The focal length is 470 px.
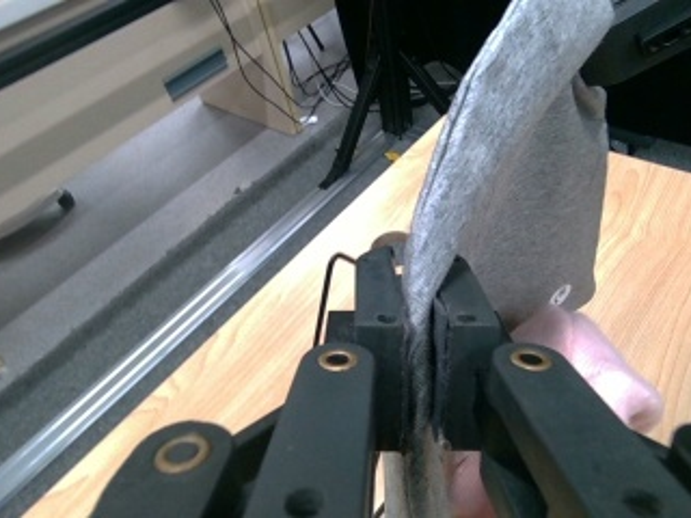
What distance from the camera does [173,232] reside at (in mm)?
1469

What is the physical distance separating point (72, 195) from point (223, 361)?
1.567m

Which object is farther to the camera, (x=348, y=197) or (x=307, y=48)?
(x=307, y=48)

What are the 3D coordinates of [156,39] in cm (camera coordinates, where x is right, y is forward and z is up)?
(-48.9, 122.2, 56.8)

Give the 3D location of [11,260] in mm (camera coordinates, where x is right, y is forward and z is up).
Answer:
(-1069, 1523, -4)

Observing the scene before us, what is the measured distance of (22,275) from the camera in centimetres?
146.8

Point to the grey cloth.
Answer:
[504, 184]

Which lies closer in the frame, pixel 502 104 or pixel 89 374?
pixel 502 104

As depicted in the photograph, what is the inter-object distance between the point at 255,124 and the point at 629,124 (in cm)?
126.3

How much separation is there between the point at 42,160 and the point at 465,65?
1298 mm

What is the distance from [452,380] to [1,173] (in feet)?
4.302

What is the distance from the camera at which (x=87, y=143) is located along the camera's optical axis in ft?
3.953

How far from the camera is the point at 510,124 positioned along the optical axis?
92mm

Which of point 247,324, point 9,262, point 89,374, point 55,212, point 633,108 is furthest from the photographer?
point 55,212

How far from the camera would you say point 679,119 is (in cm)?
122.2

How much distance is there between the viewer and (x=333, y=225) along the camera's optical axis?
526 mm

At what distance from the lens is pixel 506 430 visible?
0.068 metres

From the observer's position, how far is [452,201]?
0.088 m
